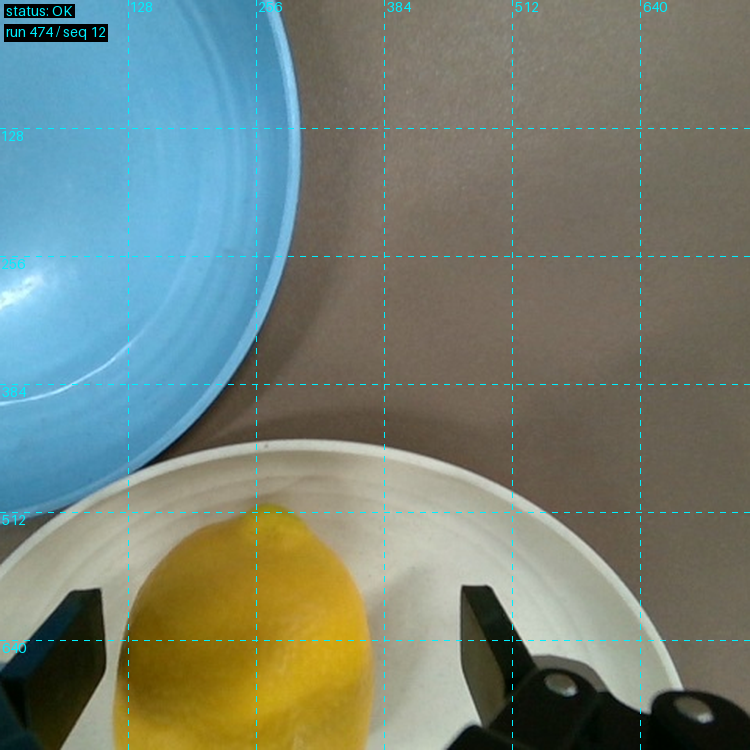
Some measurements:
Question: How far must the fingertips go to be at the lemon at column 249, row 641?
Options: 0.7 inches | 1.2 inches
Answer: 1.2 inches

